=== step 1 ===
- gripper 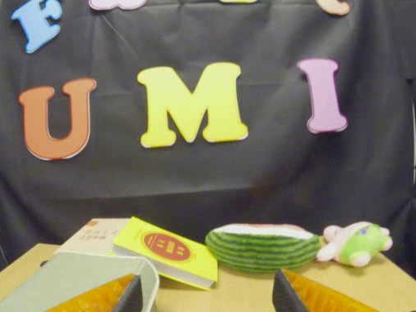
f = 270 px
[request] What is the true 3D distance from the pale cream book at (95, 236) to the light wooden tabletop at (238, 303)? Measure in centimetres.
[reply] 42.8 centimeters
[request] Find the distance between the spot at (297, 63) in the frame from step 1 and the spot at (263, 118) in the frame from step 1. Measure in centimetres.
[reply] 27.8 centimeters
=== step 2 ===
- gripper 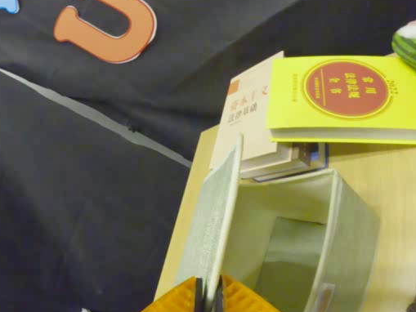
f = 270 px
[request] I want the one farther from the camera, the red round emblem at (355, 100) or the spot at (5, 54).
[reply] the spot at (5, 54)
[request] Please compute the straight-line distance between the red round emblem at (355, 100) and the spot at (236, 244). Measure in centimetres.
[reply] 30.3 centimeters
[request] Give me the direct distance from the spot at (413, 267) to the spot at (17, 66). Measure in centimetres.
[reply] 132.2 centimeters
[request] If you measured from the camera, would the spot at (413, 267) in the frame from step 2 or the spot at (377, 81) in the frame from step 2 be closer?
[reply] the spot at (413, 267) in the frame from step 2
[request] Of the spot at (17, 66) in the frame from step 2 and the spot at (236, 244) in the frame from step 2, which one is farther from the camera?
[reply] the spot at (17, 66) in the frame from step 2
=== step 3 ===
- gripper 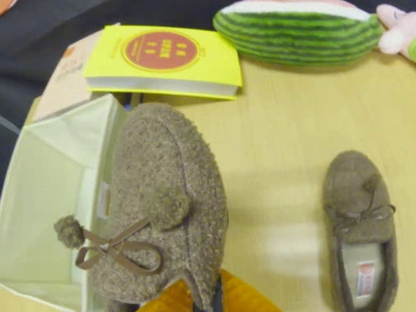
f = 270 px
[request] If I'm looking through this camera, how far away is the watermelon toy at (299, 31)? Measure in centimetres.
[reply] 35.6 centimeters
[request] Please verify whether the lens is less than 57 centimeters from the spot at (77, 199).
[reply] yep
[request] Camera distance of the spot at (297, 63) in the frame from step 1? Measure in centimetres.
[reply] 88.7 centimeters
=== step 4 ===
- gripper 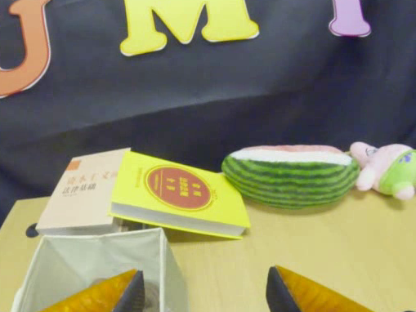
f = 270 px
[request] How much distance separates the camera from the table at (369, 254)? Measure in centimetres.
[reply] 41.7 centimeters
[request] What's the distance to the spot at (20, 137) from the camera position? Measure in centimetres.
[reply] 65.5 centimeters
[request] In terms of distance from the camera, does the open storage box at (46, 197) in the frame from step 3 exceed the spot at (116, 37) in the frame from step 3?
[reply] nope
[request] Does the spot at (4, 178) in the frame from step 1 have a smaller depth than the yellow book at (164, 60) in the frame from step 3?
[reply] nope
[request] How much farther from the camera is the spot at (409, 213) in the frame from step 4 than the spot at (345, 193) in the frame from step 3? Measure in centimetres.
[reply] 24.5 centimeters
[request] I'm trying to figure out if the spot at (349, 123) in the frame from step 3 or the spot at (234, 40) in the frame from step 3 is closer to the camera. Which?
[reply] the spot at (349, 123) in the frame from step 3
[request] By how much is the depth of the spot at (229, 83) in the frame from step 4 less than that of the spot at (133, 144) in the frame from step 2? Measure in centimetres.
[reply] 33.6 centimeters
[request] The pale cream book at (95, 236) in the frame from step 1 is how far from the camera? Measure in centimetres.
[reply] 66.0 centimeters
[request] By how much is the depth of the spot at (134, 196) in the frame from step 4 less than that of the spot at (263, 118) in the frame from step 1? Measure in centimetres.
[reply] 44.6 centimeters
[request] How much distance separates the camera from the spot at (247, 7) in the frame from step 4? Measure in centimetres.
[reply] 60.0 centimeters
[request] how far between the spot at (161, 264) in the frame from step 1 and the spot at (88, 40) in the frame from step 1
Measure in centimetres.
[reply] 93.6 centimeters
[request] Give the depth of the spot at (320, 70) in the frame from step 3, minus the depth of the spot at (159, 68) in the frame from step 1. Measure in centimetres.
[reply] -44.3 centimeters
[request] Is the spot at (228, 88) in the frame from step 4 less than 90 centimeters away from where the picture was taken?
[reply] yep
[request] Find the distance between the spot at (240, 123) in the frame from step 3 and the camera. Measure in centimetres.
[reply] 43.0 centimeters
